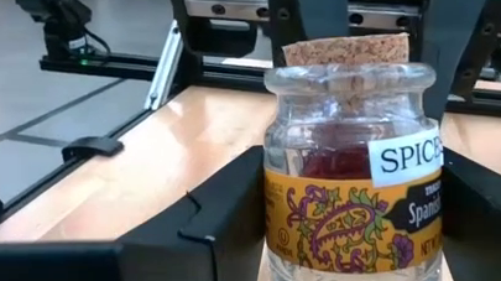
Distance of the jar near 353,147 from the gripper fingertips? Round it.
1 in
